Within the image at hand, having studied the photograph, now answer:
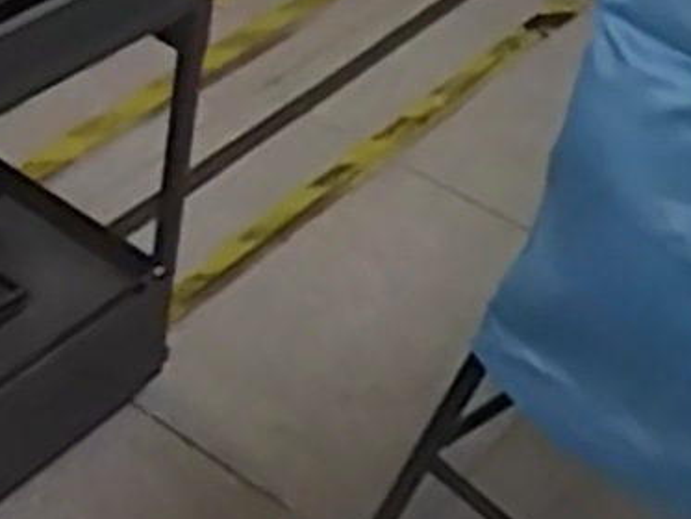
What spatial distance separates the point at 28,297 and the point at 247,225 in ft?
1.61

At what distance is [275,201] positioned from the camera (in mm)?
1947

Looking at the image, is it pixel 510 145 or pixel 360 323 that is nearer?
pixel 360 323

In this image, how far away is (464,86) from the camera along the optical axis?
88.05 inches

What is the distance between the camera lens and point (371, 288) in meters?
1.82

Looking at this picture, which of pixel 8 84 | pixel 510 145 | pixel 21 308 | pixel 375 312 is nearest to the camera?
pixel 8 84

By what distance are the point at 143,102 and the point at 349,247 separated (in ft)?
1.33

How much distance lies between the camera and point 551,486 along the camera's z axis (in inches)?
66.08

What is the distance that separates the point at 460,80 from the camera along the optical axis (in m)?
2.24

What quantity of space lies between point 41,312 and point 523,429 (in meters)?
0.56

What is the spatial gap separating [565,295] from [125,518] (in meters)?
0.54

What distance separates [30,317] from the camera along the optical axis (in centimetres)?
143.7

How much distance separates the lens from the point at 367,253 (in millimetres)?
1865

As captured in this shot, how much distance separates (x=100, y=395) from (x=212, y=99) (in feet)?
2.32

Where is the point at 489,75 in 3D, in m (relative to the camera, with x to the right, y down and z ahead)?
(0.221, -0.284, 2.257)

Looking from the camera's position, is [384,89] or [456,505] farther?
[384,89]

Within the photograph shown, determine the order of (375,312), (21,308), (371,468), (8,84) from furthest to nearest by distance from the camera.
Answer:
(375,312) → (371,468) → (21,308) → (8,84)

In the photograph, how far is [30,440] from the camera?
144.5 cm

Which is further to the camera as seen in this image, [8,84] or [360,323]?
[360,323]

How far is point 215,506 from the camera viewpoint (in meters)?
1.52

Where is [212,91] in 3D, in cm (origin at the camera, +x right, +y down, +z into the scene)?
(-19.4, -24.4, 210.4)

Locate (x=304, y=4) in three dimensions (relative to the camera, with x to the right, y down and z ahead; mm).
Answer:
(-64, -411, 2328)

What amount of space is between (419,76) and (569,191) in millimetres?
1105
